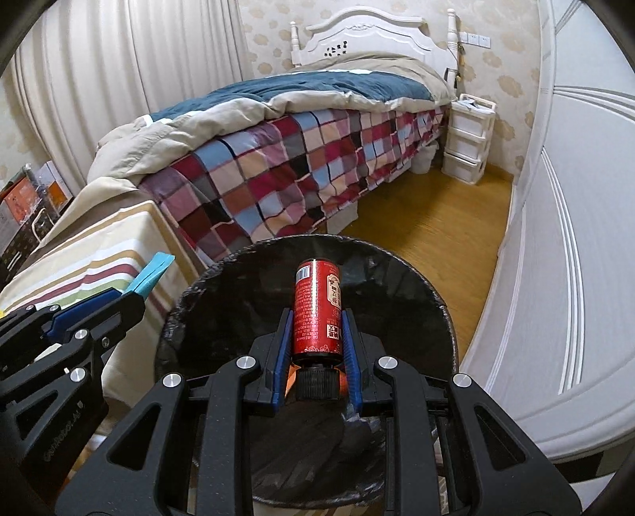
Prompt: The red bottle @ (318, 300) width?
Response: 2.1 centimeters

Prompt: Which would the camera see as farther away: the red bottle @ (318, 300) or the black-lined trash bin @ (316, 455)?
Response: the black-lined trash bin

